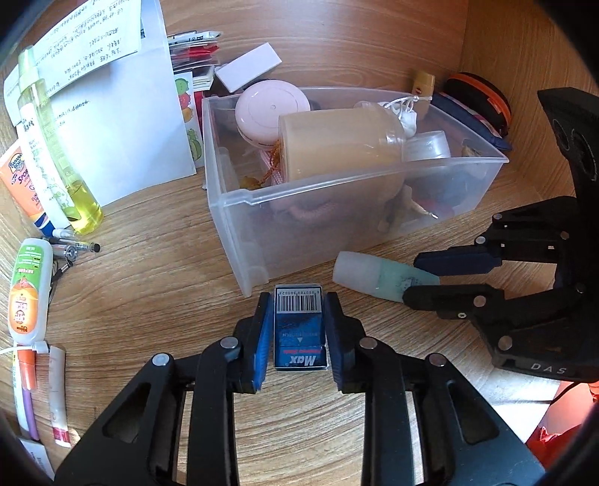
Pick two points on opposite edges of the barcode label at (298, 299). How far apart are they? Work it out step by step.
True span ~ 1.4 cm
Endpoints: (298, 288), (298, 313)
Span in pixels = 313 - 288 = 25 px
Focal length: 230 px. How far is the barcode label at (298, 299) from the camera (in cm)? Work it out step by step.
Depth = focal length * true span / span in pixels = 230 * 1.4 / 25 = 12.9 cm
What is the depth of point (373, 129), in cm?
11.1
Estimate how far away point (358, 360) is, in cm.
7.4
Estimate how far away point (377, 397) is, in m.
0.053
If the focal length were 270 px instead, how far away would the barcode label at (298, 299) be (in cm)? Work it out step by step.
Depth = focal length * true span / span in pixels = 270 * 1.4 / 25 = 15.1 cm
